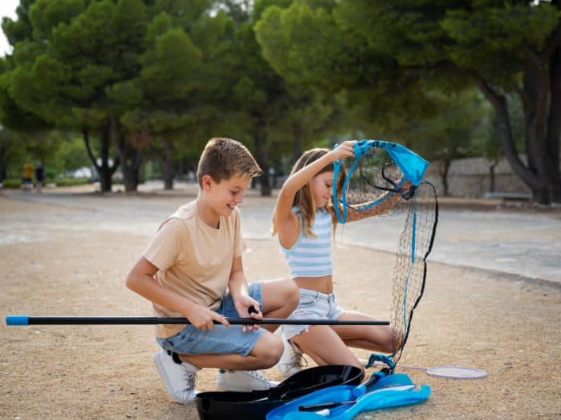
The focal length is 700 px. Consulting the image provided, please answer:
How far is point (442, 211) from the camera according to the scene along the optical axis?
18.7 meters

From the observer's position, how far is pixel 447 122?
3084cm

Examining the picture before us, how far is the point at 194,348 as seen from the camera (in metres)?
3.26

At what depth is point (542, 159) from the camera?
18.7 meters

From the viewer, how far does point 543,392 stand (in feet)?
11.0

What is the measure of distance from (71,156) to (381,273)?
75902 millimetres

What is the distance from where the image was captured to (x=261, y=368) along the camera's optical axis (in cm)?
331

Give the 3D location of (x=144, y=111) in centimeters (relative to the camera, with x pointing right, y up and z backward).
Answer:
(-565, 409, -2901)

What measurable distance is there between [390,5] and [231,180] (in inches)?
624

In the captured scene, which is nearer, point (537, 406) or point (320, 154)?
point (537, 406)

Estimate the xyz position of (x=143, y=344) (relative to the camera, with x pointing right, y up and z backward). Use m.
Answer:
(-0.88, -0.86, -4.49)

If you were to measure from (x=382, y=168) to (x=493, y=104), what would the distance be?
17.1 m

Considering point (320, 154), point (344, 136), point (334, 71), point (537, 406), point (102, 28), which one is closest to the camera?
point (537, 406)

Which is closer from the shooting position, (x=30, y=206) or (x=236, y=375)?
(x=236, y=375)

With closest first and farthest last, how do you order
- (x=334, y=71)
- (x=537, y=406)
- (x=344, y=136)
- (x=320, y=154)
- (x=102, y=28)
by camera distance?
(x=537, y=406) < (x=320, y=154) < (x=334, y=71) < (x=102, y=28) < (x=344, y=136)

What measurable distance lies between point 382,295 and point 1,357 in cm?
330

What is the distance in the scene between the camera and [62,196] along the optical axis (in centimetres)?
2952

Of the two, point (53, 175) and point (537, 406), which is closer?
point (537, 406)

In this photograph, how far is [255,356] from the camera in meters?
3.26

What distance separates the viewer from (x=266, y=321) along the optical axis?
3.18m

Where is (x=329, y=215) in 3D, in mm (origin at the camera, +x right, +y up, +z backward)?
(278, -29, -3945)

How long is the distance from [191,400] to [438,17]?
16.4 m

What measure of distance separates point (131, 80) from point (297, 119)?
702 centimetres
